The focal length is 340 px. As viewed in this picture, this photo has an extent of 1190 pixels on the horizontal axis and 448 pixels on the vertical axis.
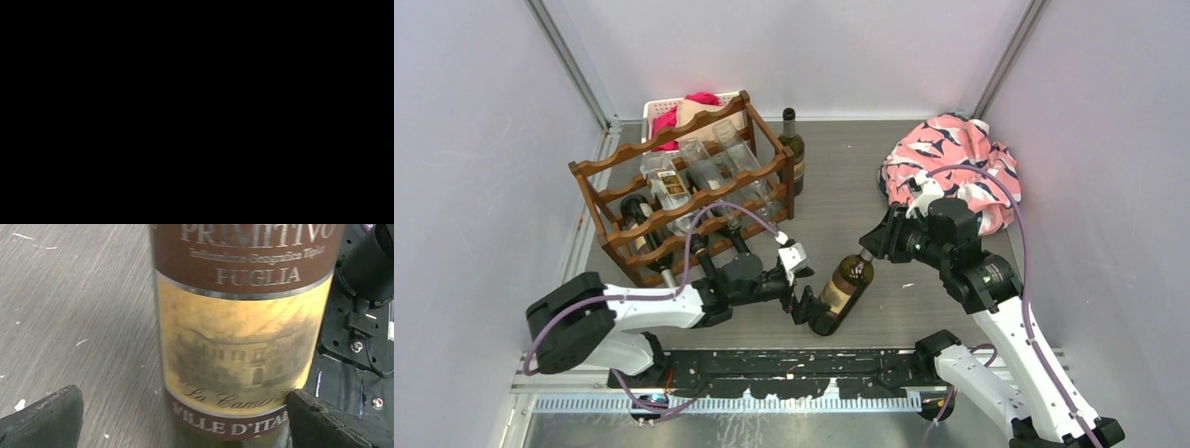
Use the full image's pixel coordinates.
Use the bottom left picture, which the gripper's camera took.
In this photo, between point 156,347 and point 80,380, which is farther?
point 156,347

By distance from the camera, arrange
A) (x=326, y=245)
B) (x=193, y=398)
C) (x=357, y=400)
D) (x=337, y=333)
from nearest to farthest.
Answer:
(x=326, y=245) → (x=193, y=398) → (x=357, y=400) → (x=337, y=333)

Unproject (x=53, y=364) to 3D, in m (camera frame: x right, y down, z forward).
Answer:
(-0.108, 0.022, 0.254)

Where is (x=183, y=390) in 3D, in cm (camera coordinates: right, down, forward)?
(-0.6, 2.4, 14.9)

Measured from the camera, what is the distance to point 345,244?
0.391 meters

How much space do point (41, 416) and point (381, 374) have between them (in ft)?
0.947

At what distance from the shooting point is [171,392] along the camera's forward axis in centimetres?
15.8

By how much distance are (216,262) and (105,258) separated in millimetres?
224

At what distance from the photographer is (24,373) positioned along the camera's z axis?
0.805ft

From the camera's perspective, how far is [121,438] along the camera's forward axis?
0.242 meters

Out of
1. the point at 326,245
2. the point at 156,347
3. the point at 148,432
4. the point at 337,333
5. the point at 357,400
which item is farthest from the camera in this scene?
the point at 337,333

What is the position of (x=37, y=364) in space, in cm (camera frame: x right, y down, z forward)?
(-11.9, 2.1, 25.1)

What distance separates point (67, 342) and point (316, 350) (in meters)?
0.222

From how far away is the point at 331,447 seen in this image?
10.1cm

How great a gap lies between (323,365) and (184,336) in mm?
222

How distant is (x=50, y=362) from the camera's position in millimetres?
253

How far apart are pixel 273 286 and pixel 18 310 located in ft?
0.739

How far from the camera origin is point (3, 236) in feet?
0.964

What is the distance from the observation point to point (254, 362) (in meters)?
0.131

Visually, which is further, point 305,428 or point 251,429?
point 251,429

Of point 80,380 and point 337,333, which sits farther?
point 337,333

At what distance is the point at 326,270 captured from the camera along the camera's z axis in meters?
0.122

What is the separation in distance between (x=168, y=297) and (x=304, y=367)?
0.214 ft
